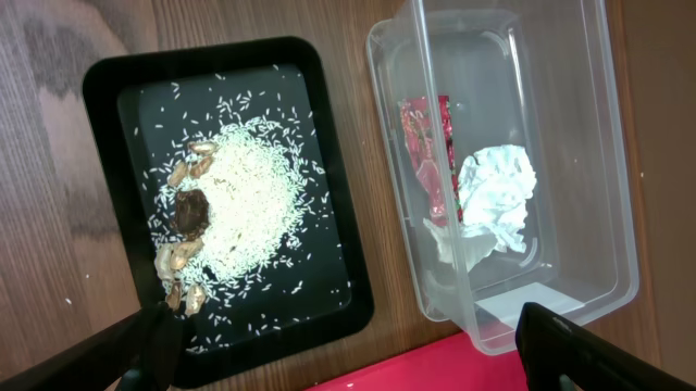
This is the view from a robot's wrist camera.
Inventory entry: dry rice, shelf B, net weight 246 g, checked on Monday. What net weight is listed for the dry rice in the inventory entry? The listed net weight is 246 g.
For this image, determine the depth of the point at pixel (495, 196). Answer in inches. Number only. 14.2
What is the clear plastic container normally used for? It is normally used for storing or holding things.
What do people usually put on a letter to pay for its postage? A stamp
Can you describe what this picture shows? A black tray holding white rice-like grains and some brown pieces sits on a wooden surface beside a clear plastic container with a red wrapper and crumpled white material inside.
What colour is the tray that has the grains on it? The tray is black.
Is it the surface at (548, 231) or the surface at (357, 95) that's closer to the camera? surface at (357, 95)
